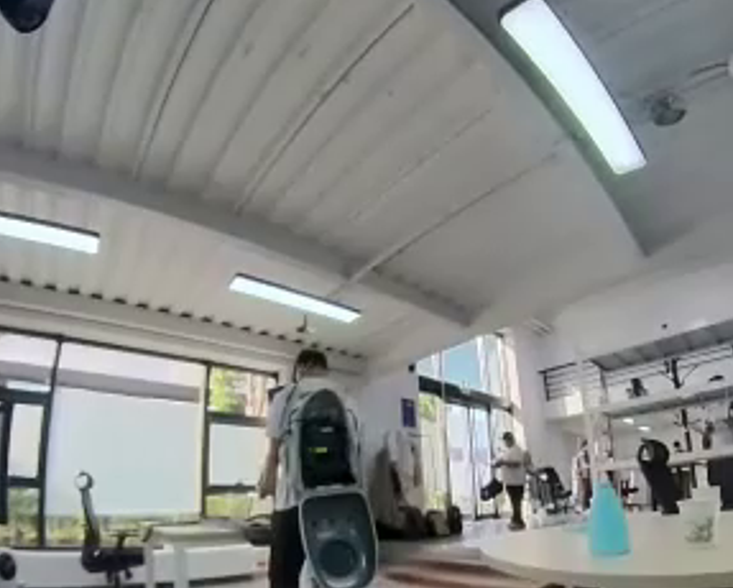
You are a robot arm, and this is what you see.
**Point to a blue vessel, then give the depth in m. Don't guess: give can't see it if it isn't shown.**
[606, 517], 0.6 m

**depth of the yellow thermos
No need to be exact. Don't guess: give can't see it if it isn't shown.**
can't see it

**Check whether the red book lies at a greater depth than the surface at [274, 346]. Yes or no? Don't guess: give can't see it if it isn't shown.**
can't see it

